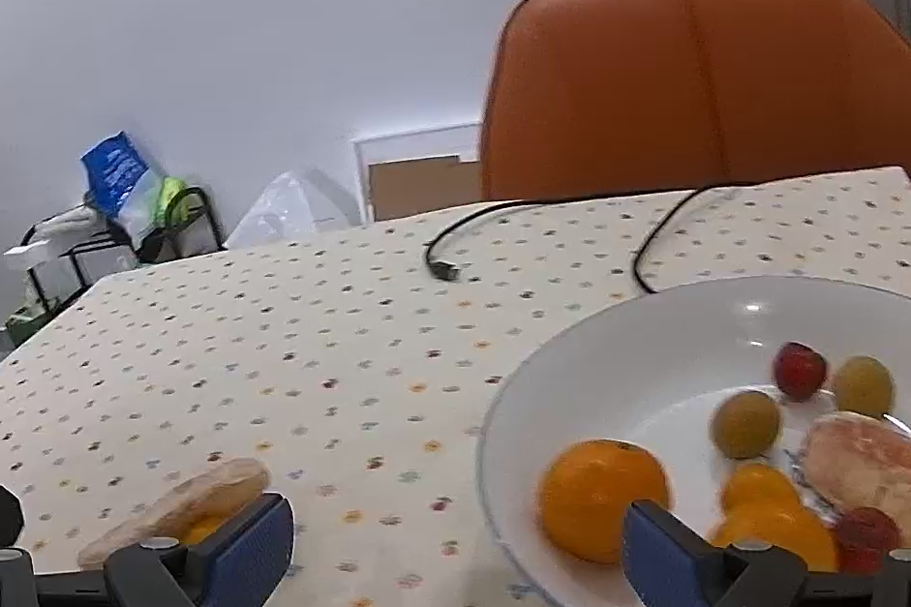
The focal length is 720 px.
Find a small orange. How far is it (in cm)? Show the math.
Location: (591, 484)
Edge pixels: (557, 543), (642, 448)
Span in the image = sqrt((642 - 557)^2 + (543 - 448)^2) = 127 px
Actual span: about 4.0 cm
Distance = focal length * actual span / span in the image = 720 * 4.0 / 127 = 22.7 cm
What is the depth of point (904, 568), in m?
0.08
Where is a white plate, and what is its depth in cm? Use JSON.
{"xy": [645, 371], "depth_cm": 29.1}
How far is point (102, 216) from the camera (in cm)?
188.9
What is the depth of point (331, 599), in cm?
24.1
